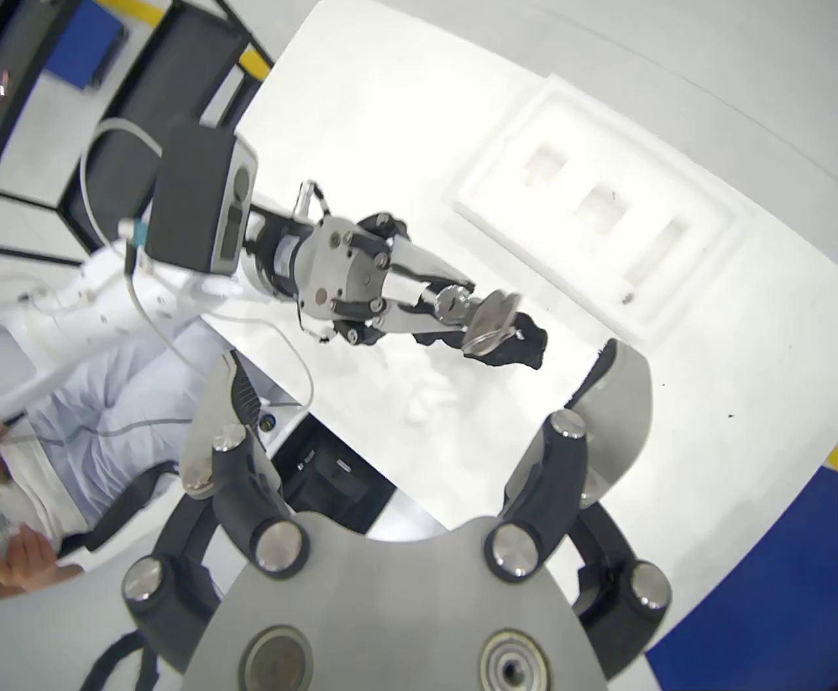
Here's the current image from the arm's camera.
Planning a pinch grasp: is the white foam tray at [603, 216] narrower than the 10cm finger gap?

No.

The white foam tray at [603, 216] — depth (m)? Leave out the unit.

0.380

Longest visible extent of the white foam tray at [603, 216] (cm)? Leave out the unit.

32.1

